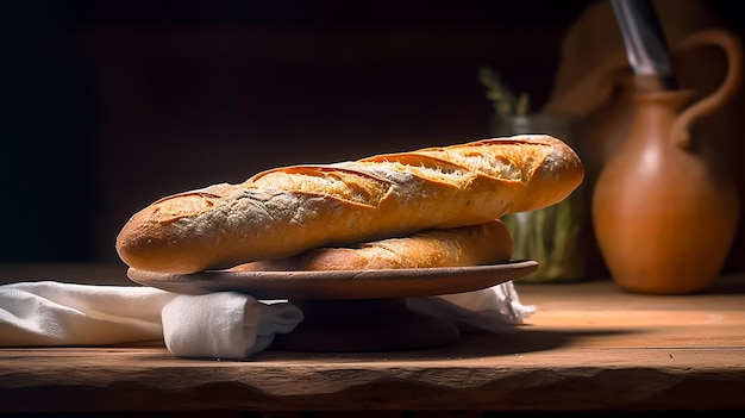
The baguette at (348, 203) or the pitcher handle bigger?

The baguette, by longest dimension.

Tell me how long the round wooden plate is, end to end. Round it.

It's about 0.3 metres long.

Check whether the baguette at (348, 203) measures more than 0.093 metres from side to side. True or false?

false

